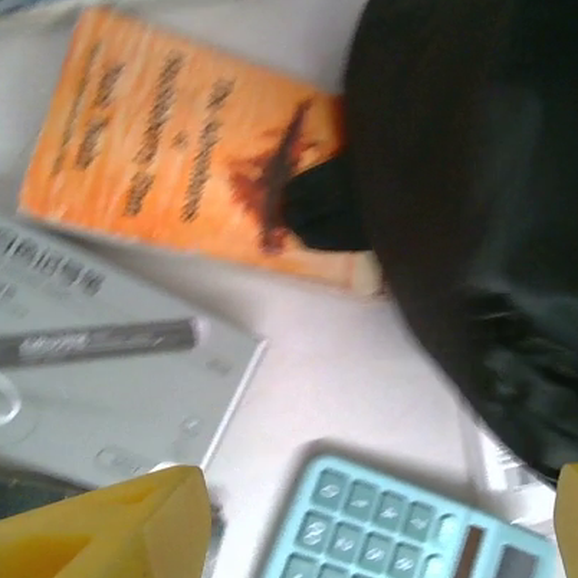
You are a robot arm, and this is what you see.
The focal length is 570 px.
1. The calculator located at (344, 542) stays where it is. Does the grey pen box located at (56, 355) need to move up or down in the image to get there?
down
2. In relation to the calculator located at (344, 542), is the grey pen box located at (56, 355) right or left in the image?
left
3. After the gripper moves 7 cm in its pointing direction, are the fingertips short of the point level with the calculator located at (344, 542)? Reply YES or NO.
YES
